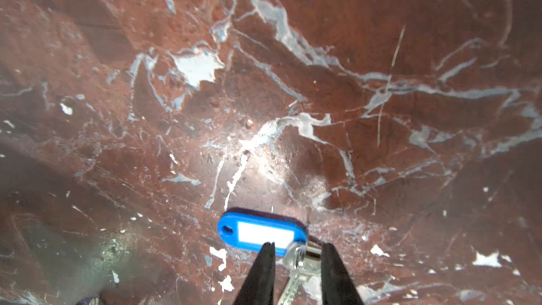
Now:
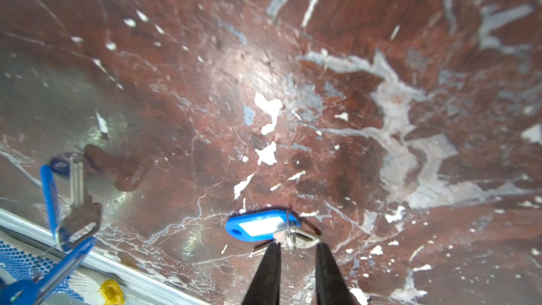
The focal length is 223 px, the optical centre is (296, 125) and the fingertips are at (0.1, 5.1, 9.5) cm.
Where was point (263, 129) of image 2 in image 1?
[219, 267]
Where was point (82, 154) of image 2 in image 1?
[98, 297]
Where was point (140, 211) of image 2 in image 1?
out of view
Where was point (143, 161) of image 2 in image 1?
[143, 299]
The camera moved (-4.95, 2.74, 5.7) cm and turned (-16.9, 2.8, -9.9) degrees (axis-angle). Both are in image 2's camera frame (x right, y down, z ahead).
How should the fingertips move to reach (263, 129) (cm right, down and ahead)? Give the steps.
Match in image 1: (219, 267)
Lens distortion: small
Corrected for the turn = (219, 267) rotated by (16.9, -2.8, 9.9) degrees = (201, 175)
Disparity in x = 201 − 263 = -62 px
Pixels from centre = 201 − 296 = -95 px
Depth = (focal length × move right − pixels from centre × move ahead) ÷ disparity = (223 × (-4.95) − (-95) × 5.7) ÷ (-62) = (-1103.85 − (-541.5)) ÷ (-62) = -562.35 ÷ (-62) = 9.1 cm
Right of the camera = (x − centre x) × depth ÷ focal length = (263 − 296) × 9.1 ÷ 223 = -1.3 cm
Down from the camera = (y − centre y) × depth ÷ focal length = (129 − 125) × 9.1 ÷ 223 = 0.2 cm
From the fingertips = (right, down, depth) − fingertips = (-1.3, 0.2, 9.1) − (0.1, 5.1, 9.5) = (-1.4, -4.9, -0.4) cm
Between the fingers? no
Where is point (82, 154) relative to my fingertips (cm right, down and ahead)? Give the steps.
Match in image 1: (98, 297)
Lens distortion: small, but non-square pixels can throw off triangulation
Depth by eye ≈ 12.6 cm
Right of the camera = (x − centre x) × depth ÷ focal length = (82 − 296) × 12.6 ÷ 223 = -12.1 cm
Down from the camera = (y − centre y) × depth ÷ focal length = (154 − 125) × 12.6 ÷ 223 = 1.6 cm
From the fingertips = (right, down, depth) − fingertips = (-12.1, 1.6, 12.6) − (0.1, 5.1, 9.5) = (-12.2, -3.5, 3.1) cm
Between the fingers? no
